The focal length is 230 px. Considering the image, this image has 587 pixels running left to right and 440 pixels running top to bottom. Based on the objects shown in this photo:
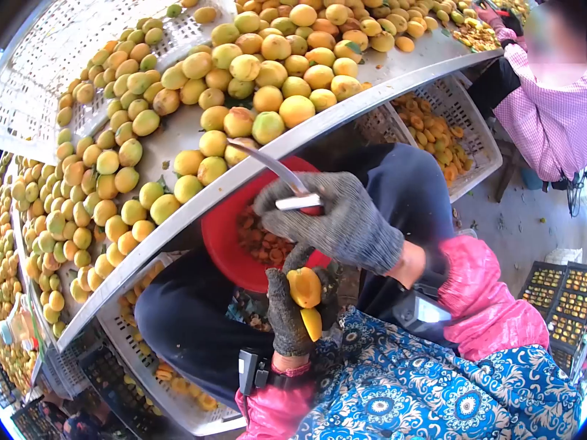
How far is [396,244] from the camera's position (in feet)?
0.618

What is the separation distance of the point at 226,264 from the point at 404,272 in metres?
0.390

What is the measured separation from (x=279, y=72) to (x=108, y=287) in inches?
17.13

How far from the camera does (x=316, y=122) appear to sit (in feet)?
0.924

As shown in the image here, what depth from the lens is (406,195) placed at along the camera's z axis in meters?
0.262

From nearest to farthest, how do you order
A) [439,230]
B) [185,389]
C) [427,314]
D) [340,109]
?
[427,314]
[439,230]
[340,109]
[185,389]

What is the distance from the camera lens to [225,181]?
276mm

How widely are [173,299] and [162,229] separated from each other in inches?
3.79

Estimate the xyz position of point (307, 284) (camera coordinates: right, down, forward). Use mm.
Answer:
(16, 77, 262)

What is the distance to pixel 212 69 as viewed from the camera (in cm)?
29.3

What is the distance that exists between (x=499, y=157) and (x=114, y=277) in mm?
993

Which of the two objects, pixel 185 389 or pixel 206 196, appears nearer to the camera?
pixel 206 196

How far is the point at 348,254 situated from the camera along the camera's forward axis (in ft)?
0.580

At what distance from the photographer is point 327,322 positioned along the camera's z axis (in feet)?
0.864

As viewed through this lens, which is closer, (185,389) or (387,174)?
(387,174)

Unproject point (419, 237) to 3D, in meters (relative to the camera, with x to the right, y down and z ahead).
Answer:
(0.166, 0.021, 0.265)

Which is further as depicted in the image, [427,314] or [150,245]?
[150,245]

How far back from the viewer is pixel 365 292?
352 mm

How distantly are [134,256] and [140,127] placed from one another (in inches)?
8.61

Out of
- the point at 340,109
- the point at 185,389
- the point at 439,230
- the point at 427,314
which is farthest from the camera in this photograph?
the point at 185,389

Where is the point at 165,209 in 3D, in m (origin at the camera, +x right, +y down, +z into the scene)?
(-0.183, -0.018, 0.288)

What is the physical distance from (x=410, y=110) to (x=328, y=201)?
0.711 meters

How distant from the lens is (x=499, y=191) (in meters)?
0.698
